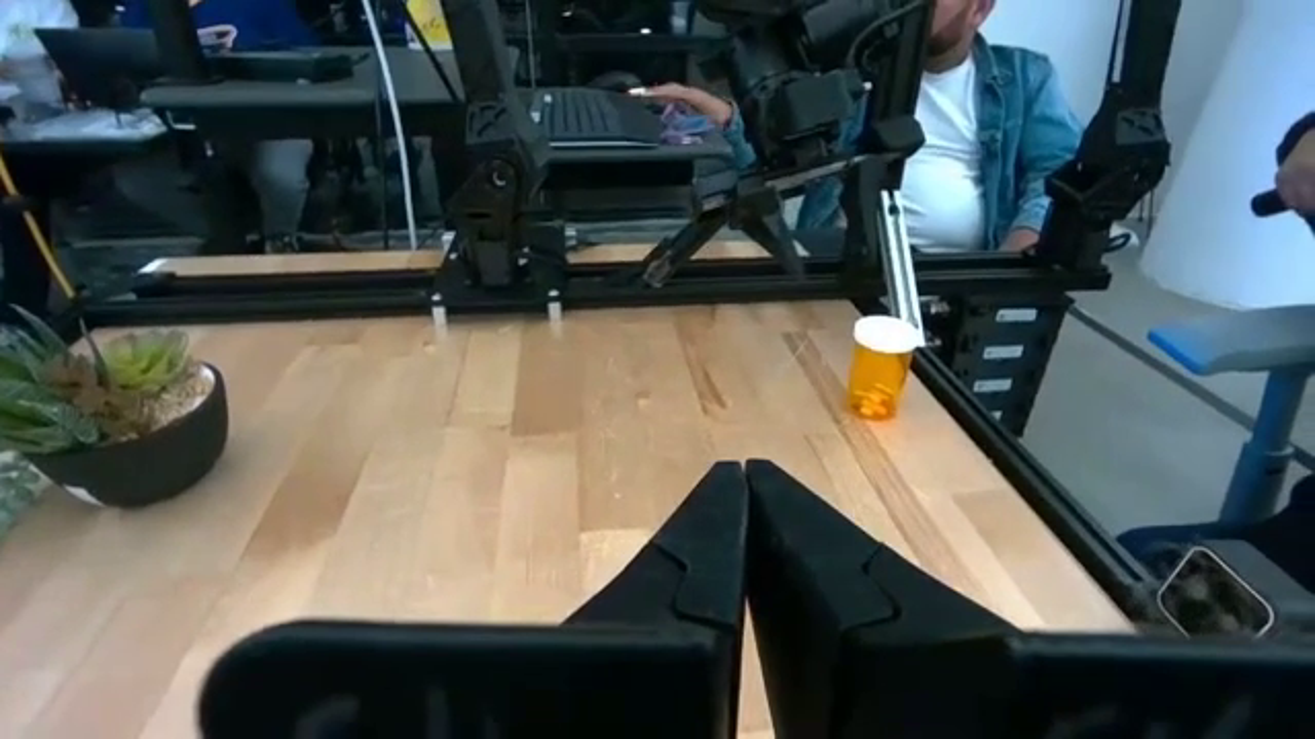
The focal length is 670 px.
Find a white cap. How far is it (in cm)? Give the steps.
Pixel: (888, 335)
Endpoints: (853, 335), (923, 335)
Apparent size = 923 - 853 = 70 px
Physical size: about 4.9 cm
Distance from the camera = focal length * physical size / apparent size = 670 * 4.9 / 70 = 46.9 cm
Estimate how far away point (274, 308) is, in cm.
60.9
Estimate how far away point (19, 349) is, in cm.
33.9
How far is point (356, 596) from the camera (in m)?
0.342
